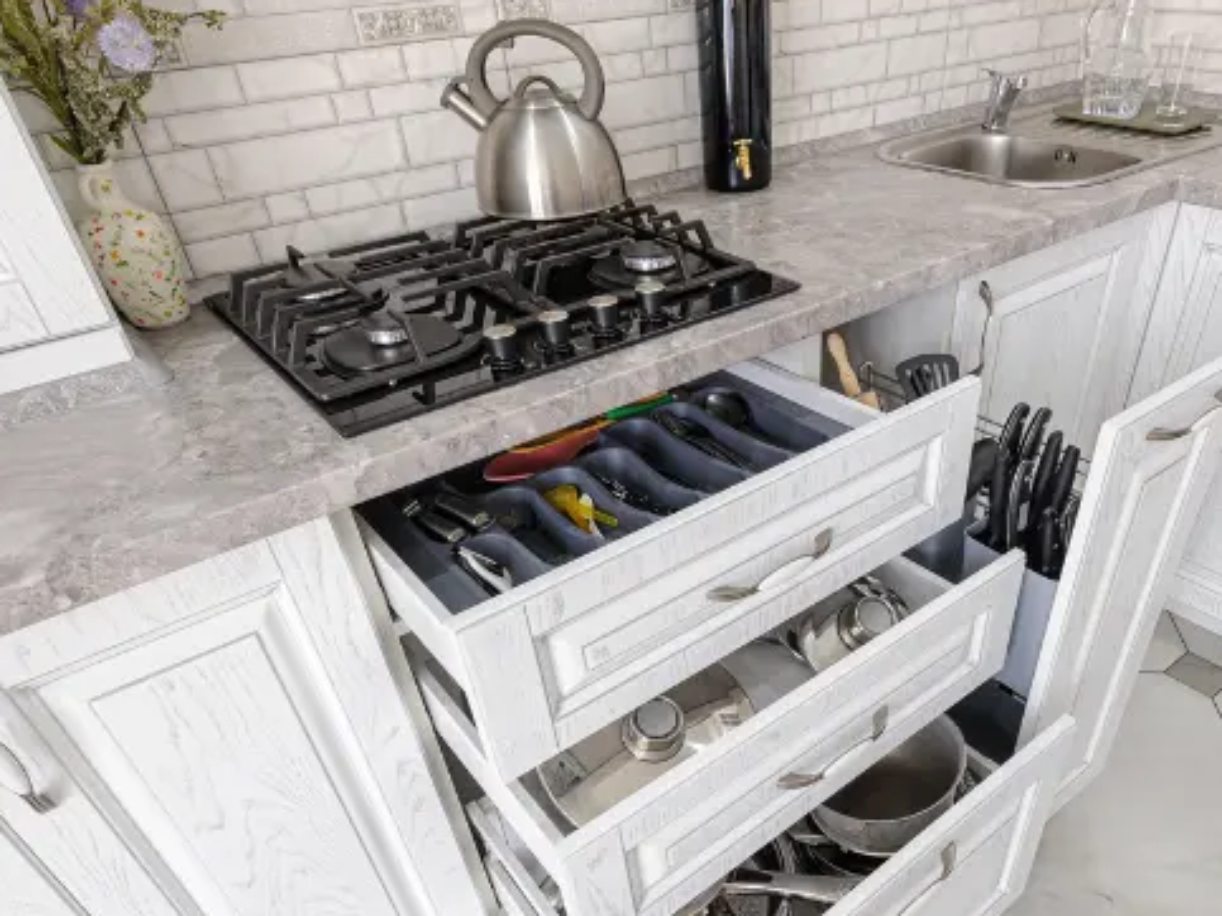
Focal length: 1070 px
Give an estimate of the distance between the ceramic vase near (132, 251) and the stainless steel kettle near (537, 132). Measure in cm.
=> approximately 45.5 cm
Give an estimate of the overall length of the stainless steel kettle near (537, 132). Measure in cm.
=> approximately 23.7 cm
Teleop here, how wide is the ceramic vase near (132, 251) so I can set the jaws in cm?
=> approximately 9.6 cm
